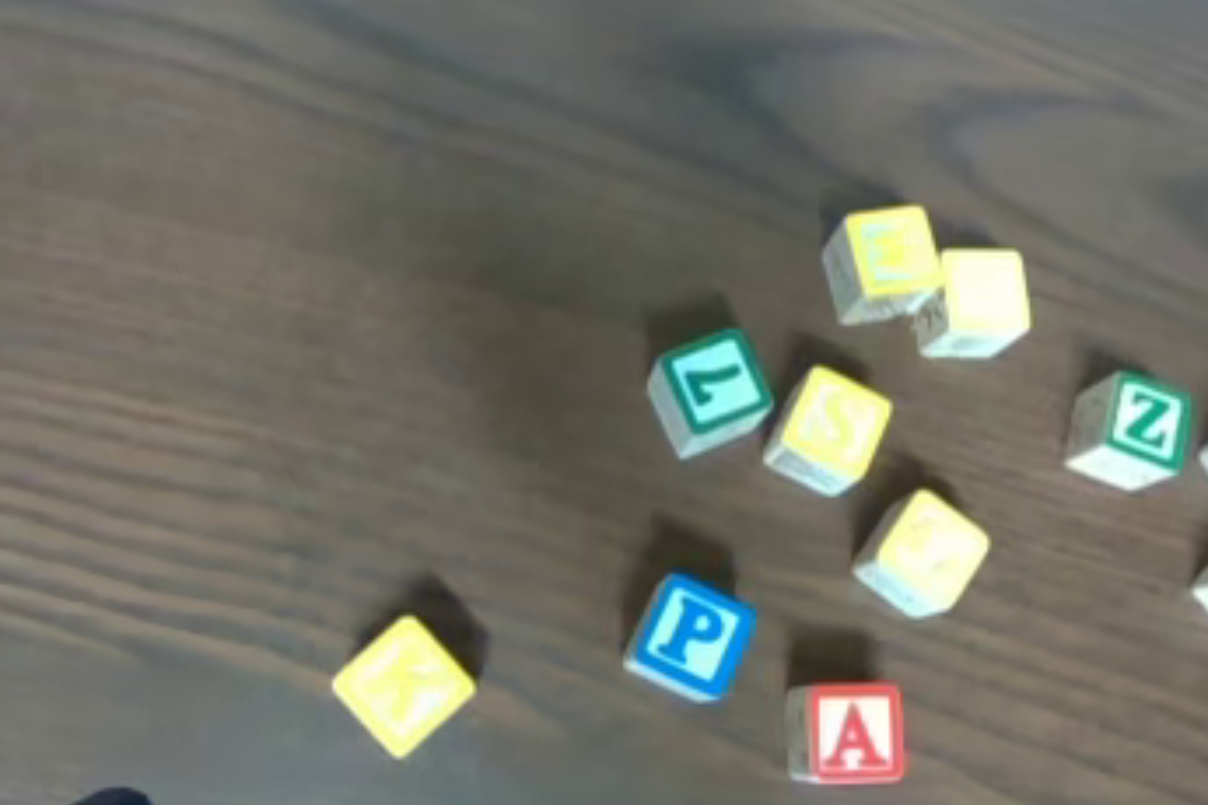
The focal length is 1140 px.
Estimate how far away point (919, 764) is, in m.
0.384
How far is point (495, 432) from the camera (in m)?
0.383
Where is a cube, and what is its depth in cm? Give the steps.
Position in the image: (835, 418)
Opposite edges: (803, 484), (853, 384)
Apparent size = √((853 − 803)² + (484 − 384)²) = 112 px
Physical size ≈ 3.7 cm
Depth = focal length × physical size ÷ apparent size = 1140 × 3.7 ÷ 112 = 37.7 cm
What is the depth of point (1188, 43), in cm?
47.7
